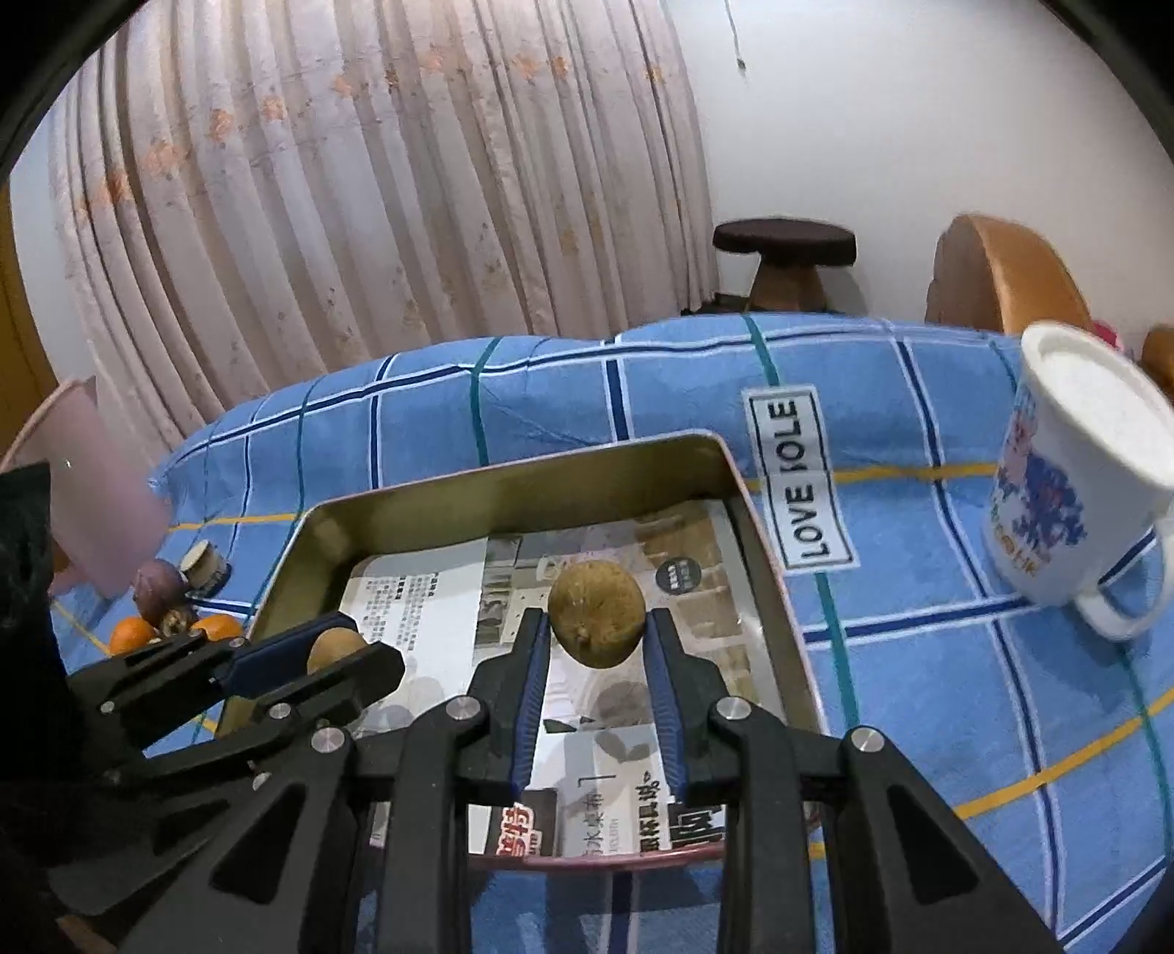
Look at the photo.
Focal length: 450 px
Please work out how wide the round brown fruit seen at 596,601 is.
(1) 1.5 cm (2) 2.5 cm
(2) 2.5 cm
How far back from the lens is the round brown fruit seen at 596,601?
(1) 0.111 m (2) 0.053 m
(1) 0.111 m
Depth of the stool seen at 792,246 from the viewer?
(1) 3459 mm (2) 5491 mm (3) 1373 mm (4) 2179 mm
(3) 1373 mm
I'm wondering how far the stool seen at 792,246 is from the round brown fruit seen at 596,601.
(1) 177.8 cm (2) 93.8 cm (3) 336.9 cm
(1) 177.8 cm
